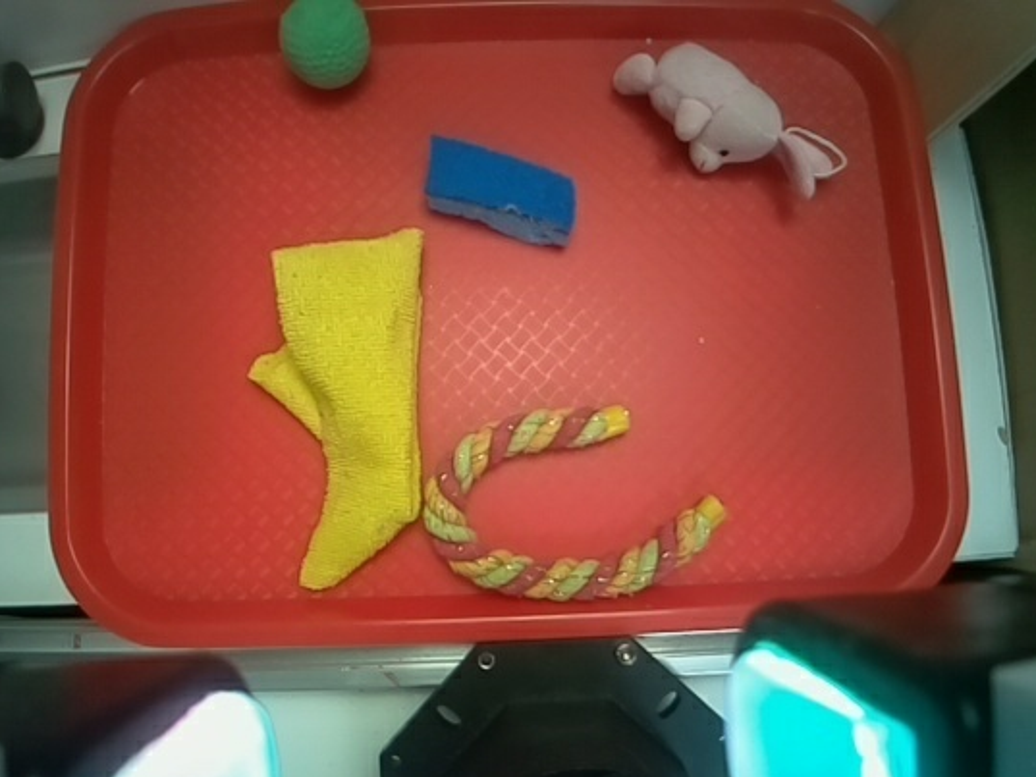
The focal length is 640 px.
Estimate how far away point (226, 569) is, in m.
0.28
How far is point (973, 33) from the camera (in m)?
0.25
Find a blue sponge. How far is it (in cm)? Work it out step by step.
Location: (502, 189)
Edge pixels: (429, 169), (575, 218)
Apparent size = sqrt((575 - 429)^2 + (218 - 169)^2) = 154 px
Actual size ≈ 6.9 cm
Distance = focal length * actual size / apparent size = 640 * 6.9 / 154 = 28.7 cm
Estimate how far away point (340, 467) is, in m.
0.28
